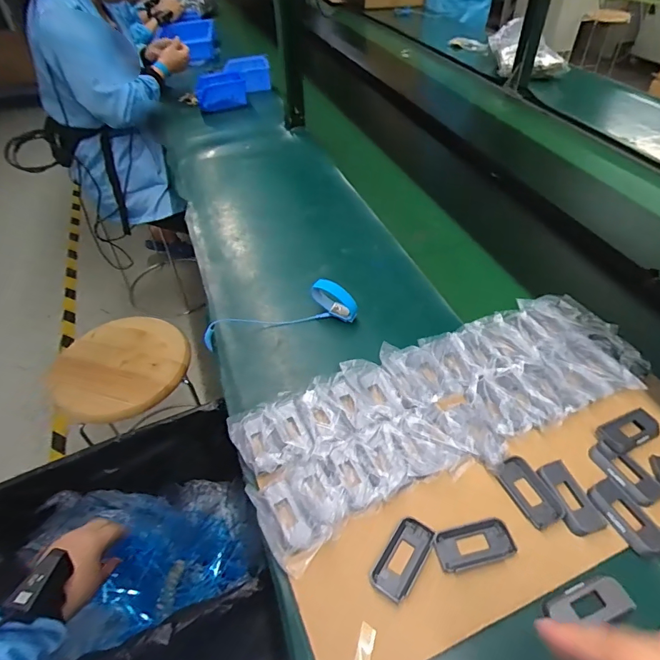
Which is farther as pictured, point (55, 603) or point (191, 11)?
point (191, 11)

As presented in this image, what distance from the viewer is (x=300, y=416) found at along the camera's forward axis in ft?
1.79

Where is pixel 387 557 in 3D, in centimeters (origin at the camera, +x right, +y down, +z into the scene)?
(5.6, 22.3, 43.6)

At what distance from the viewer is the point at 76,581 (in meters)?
0.52

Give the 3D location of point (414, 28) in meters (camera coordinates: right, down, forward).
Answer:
(0.381, -1.356, 2.003)

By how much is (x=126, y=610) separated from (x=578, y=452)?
2.195 feet

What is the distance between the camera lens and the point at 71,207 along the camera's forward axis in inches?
67.00

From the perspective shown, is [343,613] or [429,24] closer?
[343,613]

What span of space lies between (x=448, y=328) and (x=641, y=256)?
0.58m

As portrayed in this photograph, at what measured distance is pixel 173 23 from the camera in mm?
1449

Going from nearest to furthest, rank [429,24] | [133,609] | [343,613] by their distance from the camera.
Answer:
1. [343,613]
2. [133,609]
3. [429,24]

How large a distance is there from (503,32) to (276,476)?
5.156 ft

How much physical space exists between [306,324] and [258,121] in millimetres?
794

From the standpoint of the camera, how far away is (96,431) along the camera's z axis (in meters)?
0.96

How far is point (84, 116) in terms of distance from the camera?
1.08m

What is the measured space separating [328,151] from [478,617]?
89.6cm

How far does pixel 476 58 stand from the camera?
157.8cm

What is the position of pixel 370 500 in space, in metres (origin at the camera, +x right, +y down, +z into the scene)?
(0.043, 0.180, 0.469)

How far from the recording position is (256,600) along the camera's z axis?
1.836 ft

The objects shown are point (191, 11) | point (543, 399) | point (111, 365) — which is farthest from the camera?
point (191, 11)

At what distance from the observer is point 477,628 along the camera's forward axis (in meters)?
0.40

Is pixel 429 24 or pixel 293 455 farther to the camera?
pixel 429 24

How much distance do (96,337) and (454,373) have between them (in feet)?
2.90
